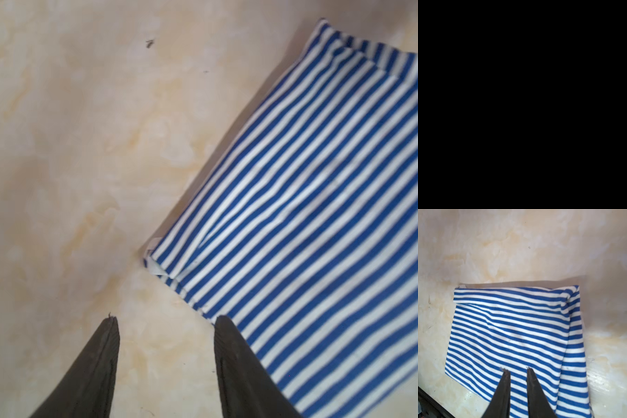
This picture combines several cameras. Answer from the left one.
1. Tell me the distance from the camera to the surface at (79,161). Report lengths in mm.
200
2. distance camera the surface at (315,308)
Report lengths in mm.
198
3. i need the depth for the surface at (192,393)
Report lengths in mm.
194
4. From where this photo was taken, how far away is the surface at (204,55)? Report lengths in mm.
205
